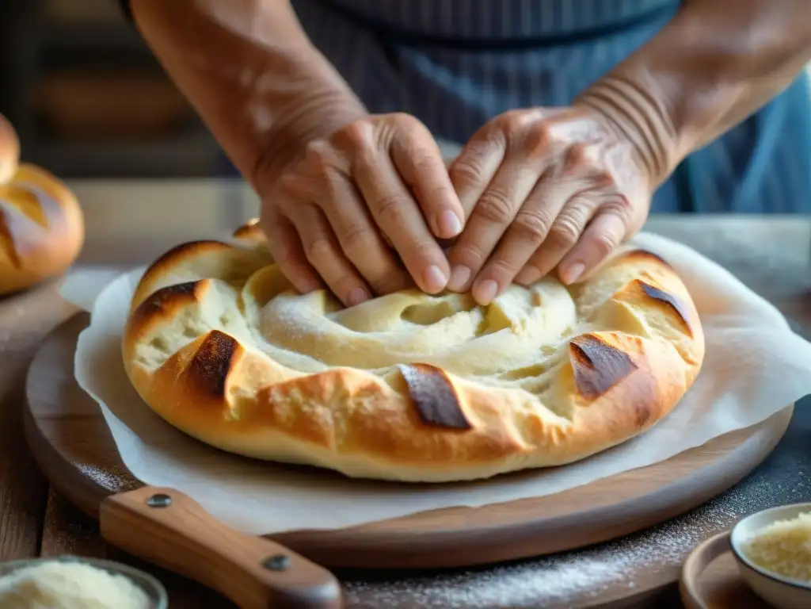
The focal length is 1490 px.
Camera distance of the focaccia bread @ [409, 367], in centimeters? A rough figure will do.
Somewhere near 72 centimeters.
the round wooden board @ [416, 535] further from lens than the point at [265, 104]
no
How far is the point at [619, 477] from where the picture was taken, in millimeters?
709 millimeters from the camera.
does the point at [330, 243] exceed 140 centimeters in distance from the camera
no
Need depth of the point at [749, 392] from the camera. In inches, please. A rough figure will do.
Roughly 31 inches from the viewpoint.
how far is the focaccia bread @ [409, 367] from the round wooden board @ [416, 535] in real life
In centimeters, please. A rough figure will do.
About 9 centimeters, straight-line.
